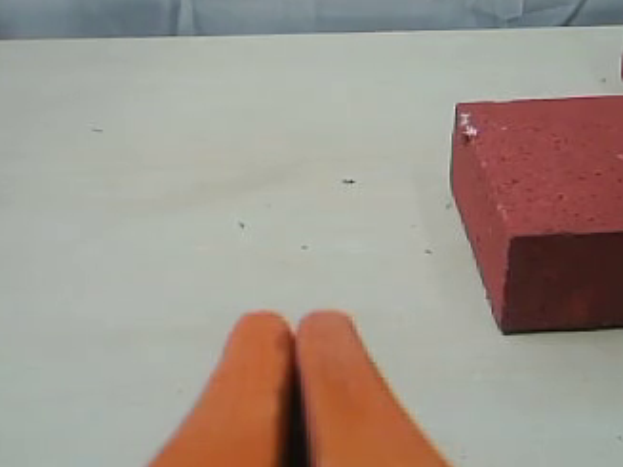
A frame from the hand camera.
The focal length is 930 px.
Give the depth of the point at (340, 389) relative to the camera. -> 9.6 centimetres
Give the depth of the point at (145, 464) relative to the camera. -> 35.7 centimetres
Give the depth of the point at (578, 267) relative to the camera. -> 39.4 centimetres
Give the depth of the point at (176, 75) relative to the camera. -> 63.5 centimetres
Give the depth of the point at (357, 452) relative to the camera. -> 8.5 centimetres
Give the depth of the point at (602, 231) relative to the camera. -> 38.5 centimetres
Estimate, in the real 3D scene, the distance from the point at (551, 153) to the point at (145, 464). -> 22.6 centimetres
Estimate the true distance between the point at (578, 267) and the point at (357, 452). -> 32.6 centimetres
